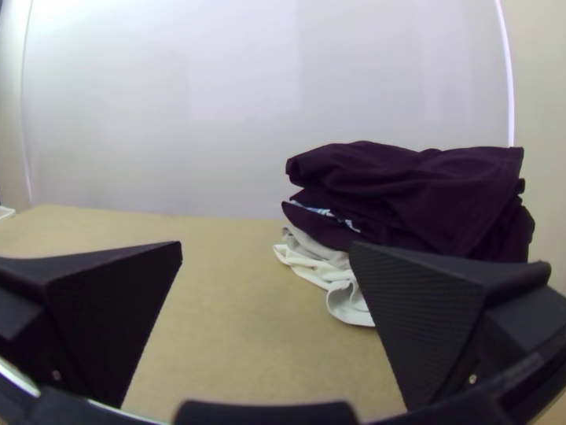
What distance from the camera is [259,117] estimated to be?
0.636m

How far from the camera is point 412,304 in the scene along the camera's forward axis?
6.9 centimetres

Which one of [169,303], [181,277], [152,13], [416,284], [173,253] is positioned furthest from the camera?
[152,13]

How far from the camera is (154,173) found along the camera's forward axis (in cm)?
72.1

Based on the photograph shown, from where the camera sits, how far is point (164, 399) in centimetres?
17.4

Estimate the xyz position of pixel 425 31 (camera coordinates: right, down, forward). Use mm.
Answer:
(378, -445, 505)

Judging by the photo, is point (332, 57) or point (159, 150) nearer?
point (332, 57)

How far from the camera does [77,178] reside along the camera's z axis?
0.775 meters

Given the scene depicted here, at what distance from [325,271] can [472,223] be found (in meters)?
0.192

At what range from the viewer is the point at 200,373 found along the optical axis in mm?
209

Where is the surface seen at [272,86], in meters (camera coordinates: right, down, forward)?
(-0.024, -0.304, 0.608)

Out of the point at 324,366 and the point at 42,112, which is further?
the point at 42,112

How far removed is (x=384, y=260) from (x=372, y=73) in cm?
62.3

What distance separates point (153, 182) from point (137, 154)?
0.100 m

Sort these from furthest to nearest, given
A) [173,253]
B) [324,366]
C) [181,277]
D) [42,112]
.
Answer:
[42,112]
[181,277]
[324,366]
[173,253]

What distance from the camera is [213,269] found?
0.391m

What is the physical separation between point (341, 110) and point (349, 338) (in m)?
0.519

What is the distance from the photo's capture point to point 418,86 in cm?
56.0

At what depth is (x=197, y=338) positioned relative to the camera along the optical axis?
0.254m

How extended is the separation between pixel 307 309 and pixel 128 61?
810 mm

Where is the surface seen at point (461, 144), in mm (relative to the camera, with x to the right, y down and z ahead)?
(476, -164, 587)

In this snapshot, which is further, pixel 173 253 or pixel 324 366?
pixel 324 366

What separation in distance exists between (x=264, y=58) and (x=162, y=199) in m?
0.490
